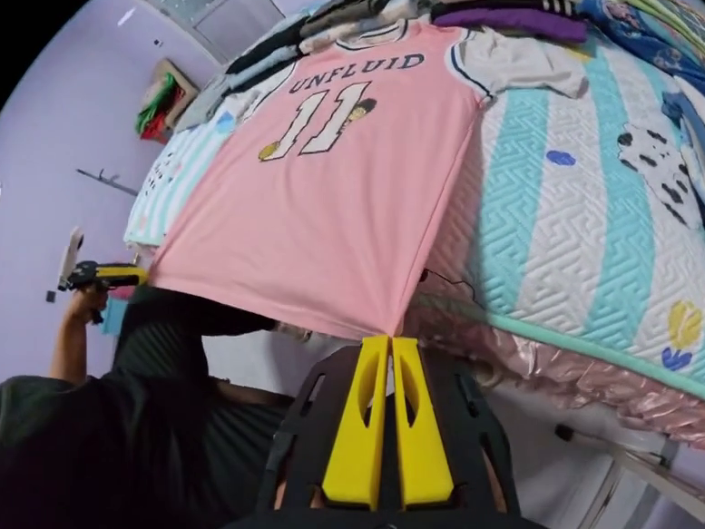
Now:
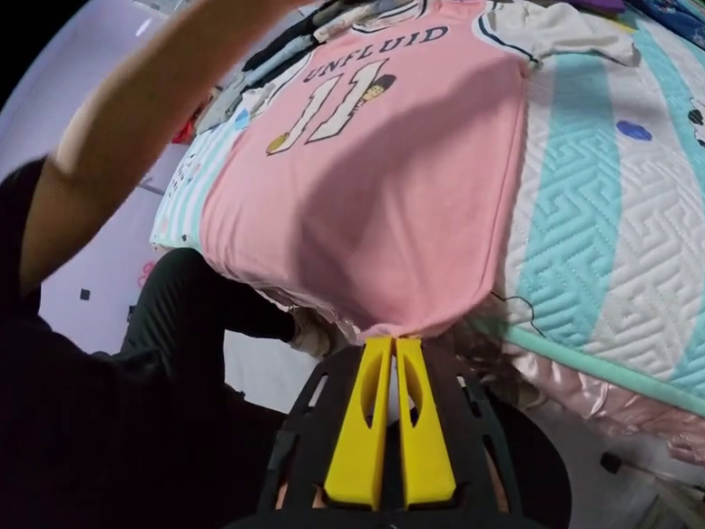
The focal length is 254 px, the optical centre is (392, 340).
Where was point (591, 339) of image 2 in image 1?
[516, 308]
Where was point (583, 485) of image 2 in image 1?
[541, 454]
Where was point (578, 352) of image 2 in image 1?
[508, 318]
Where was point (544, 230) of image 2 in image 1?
[481, 235]
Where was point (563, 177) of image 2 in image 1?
[497, 198]
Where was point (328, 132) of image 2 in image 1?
[318, 146]
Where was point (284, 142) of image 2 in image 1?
[275, 151]
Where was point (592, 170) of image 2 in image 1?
[518, 192]
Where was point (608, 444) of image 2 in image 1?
[560, 416]
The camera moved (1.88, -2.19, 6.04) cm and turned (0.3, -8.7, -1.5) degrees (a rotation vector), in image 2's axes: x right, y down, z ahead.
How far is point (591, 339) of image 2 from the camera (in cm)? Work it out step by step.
Match in image 1: (516, 308)
Lens distortion: too large to triangulate
Estimated depth ≈ 12.0 cm
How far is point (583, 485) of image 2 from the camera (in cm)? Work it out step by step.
Match in image 1: (541, 454)
Lens distortion: too large to triangulate
Estimated depth ≈ 41.2 cm
